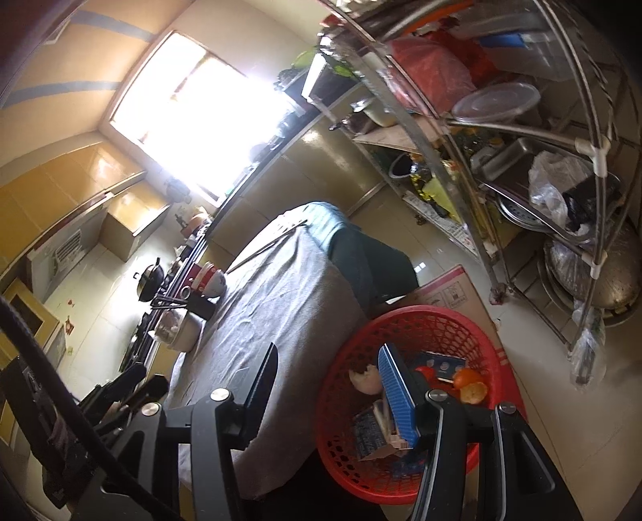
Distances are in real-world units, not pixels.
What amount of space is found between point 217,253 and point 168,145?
133.4cm

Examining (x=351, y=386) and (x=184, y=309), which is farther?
(x=184, y=309)

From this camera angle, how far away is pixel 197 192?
2.09 meters

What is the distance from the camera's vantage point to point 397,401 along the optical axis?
88 millimetres

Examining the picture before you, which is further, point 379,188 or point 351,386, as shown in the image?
point 379,188

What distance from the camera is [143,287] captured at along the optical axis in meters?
1.30

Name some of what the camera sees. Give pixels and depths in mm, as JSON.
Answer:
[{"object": "grey-clothed table", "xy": [289, 305], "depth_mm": 424}]

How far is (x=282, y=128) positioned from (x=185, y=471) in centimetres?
214.7

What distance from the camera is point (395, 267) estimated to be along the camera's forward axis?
54.4 centimetres

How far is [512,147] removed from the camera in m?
0.38

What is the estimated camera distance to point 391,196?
1592mm

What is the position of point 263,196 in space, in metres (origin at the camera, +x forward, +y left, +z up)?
(1.674, 0.445, 0.618)

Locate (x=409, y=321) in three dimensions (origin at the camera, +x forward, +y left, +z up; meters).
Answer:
(0.311, -0.111, -0.052)

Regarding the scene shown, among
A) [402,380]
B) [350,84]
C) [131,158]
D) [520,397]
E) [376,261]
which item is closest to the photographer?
[402,380]

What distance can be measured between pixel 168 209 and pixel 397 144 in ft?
7.76

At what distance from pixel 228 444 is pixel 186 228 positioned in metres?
2.47

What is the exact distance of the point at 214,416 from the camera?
6.8 centimetres

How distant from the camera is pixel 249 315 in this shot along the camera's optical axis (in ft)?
1.77
